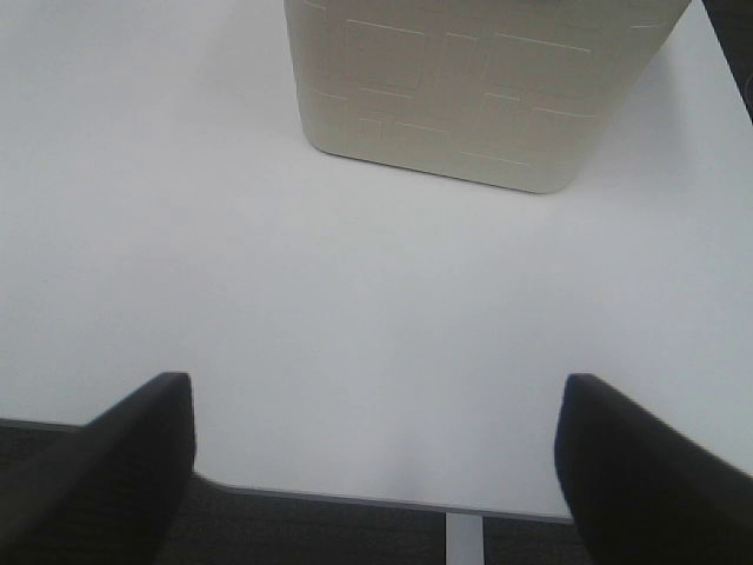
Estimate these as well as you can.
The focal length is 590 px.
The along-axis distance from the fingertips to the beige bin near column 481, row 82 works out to 22 cm.
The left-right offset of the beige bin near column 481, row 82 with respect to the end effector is 6 cm right.
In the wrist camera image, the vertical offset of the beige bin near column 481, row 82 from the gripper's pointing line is 5 cm up.
